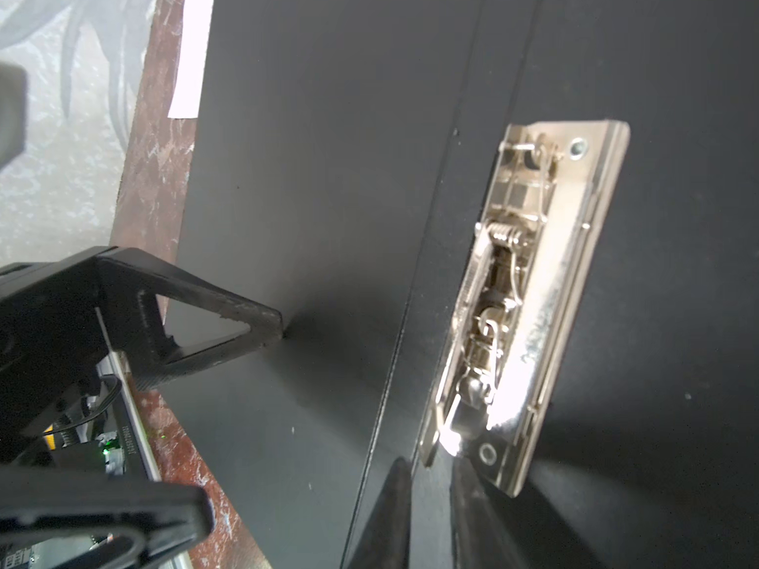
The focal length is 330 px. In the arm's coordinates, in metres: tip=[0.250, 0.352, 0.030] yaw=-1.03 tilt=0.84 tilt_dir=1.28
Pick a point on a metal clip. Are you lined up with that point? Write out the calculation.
Metal clip: pixel (558, 164)
Going straight down, the gripper lands at: (450, 457)
Gap right in the image ~ 0.037 m
Gap up in the image ~ 0.081 m
Image right, in the arm's axes = (cos(yaw), sin(yaw)) = (cos(-1.03), sin(-1.03)) = (0.515, -0.857)
Image up, in the arm's axes = (-sin(yaw), cos(yaw)) = (0.857, 0.515)
Move = gap right * image right + gap up * image up = 0.037 * (0.515, -0.857) + 0.081 * (0.857, 0.515) = (0.088, 0.010) m
New position = tip + move = (0.250, 0.352) + (0.088, 0.010) = (0.338, 0.362) m
Distance to move = sqrt(0.088**2 + 0.010**2) = 0.089 m
Lined up (within 0.02 m)? 0.089 >= 0.02, so no
